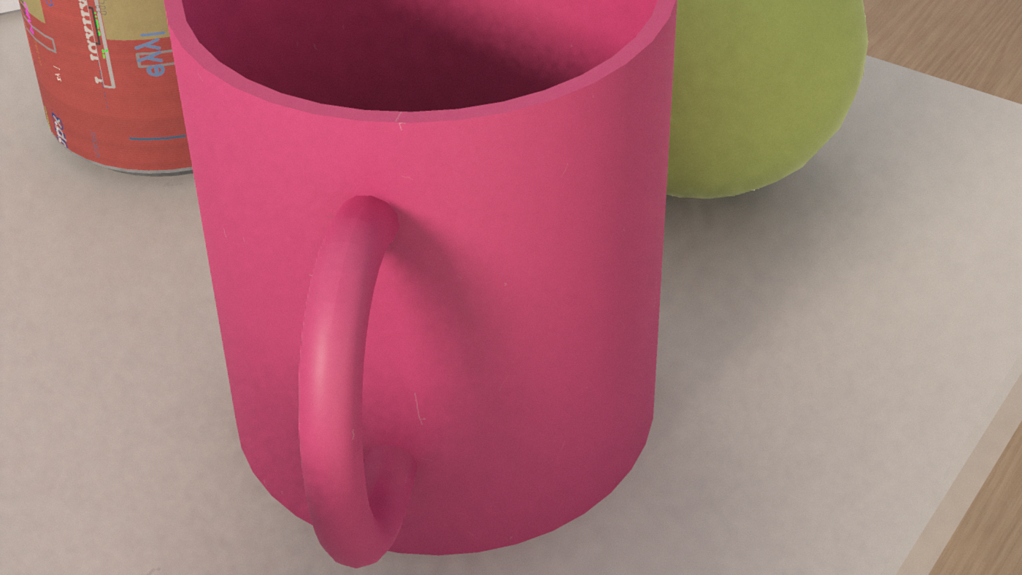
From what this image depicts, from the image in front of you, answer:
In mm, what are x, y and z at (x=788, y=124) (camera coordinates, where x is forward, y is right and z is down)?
(377, 62, -36)

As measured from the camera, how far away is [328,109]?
26.5 cm

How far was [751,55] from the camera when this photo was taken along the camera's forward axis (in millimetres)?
366

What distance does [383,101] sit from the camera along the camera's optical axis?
36.1 centimetres

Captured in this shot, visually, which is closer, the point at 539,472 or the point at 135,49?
the point at 539,472

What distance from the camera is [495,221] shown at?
277mm

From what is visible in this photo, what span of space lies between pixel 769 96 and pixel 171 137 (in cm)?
14.6

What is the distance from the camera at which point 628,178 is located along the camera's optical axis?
29.1cm

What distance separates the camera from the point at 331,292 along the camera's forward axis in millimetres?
256

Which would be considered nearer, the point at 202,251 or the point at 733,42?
the point at 733,42

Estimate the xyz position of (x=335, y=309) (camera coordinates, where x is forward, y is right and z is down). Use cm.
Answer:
(25.6, -2.7, 0.3)

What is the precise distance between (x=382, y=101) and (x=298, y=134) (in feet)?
0.310

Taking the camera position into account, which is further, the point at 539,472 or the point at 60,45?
the point at 60,45

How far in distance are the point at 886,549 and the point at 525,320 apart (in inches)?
3.58

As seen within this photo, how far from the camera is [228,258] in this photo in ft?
0.995

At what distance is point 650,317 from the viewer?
1.069ft

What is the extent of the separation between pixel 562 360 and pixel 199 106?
78 millimetres
